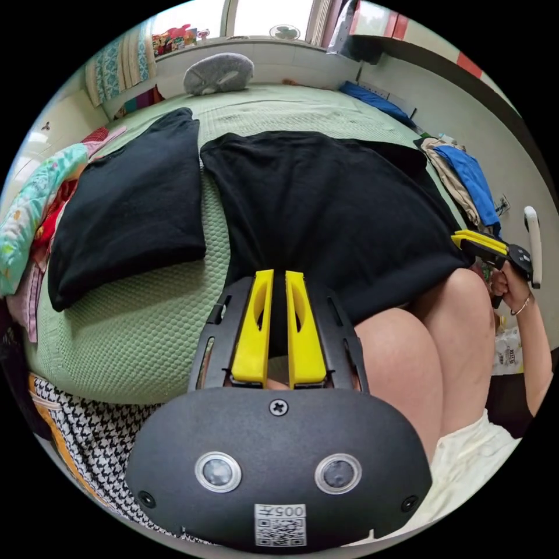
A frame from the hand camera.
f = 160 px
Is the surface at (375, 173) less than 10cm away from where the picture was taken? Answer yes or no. no
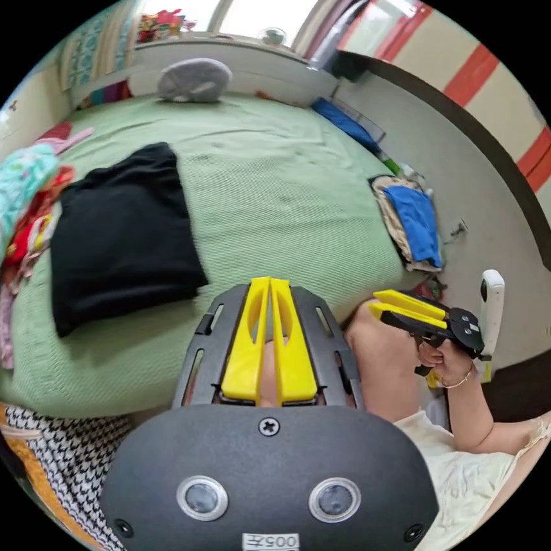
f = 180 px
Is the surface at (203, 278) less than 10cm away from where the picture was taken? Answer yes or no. no
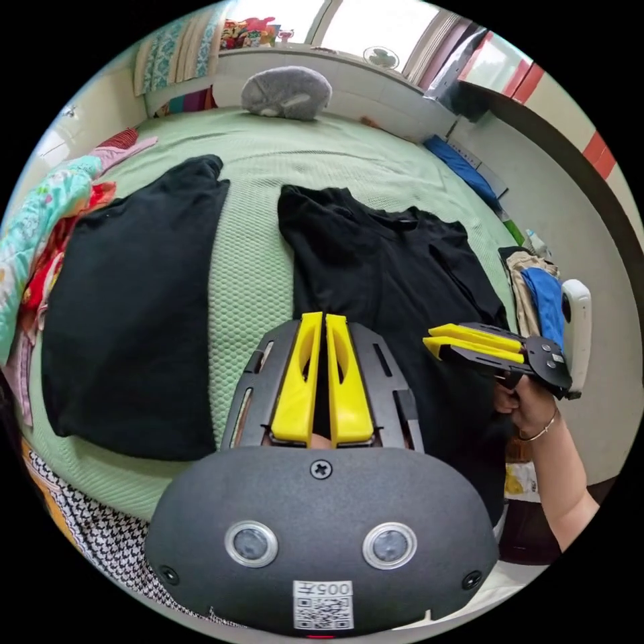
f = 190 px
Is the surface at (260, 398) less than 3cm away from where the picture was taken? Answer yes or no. no
